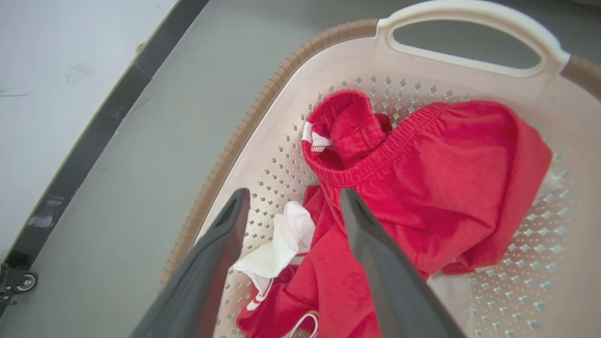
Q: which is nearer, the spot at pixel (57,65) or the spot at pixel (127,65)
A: spot at pixel (57,65)
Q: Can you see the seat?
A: No
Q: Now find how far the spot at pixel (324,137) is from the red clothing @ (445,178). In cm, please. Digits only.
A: 11.8
